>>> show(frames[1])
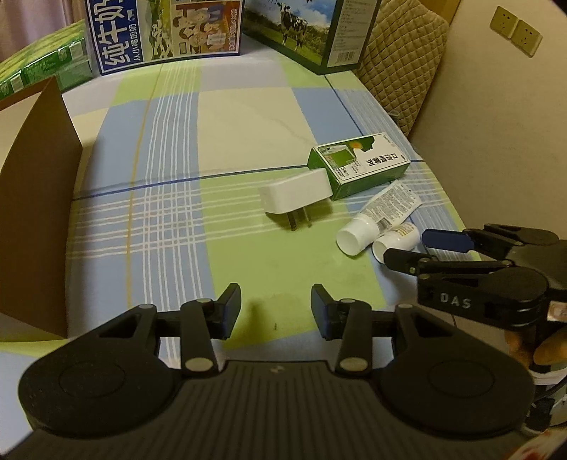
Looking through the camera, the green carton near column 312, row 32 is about 365 mm away.
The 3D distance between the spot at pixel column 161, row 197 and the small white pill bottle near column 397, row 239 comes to 235 mm.
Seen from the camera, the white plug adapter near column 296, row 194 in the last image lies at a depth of 219 mm.
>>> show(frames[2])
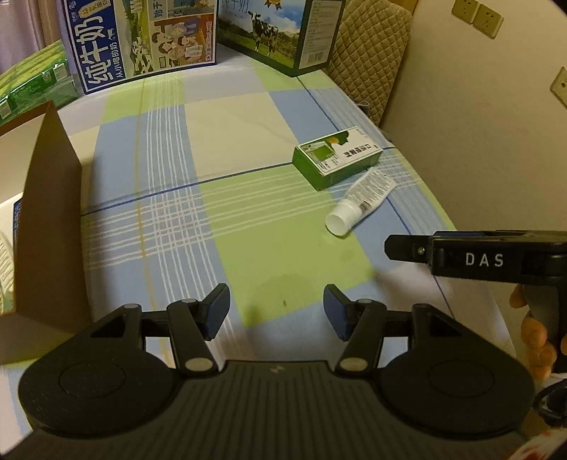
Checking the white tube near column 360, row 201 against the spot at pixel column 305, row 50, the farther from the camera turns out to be the spot at pixel column 305, row 50.
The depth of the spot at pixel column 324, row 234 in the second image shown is 290 mm.
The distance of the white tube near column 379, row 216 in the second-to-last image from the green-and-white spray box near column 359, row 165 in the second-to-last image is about 60 mm.
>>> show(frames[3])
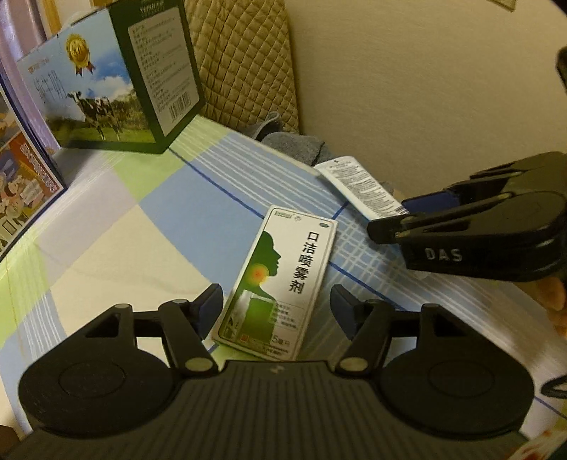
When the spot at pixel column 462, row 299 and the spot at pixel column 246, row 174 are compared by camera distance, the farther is the spot at pixel column 246, row 174.
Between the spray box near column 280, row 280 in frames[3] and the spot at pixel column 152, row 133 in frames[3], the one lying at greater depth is the spot at pixel column 152, row 133 in frames[3].
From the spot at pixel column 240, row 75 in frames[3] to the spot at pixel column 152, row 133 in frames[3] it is 383 mm.
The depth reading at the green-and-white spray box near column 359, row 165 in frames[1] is 268 mm.
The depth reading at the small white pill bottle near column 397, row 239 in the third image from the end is 229 mm.
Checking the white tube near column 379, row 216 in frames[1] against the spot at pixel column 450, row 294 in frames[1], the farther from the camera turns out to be the white tube near column 379, row 216 in frames[1].
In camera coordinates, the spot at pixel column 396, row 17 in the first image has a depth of 470 mm.
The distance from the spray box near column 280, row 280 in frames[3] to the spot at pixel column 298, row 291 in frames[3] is 16 mm.
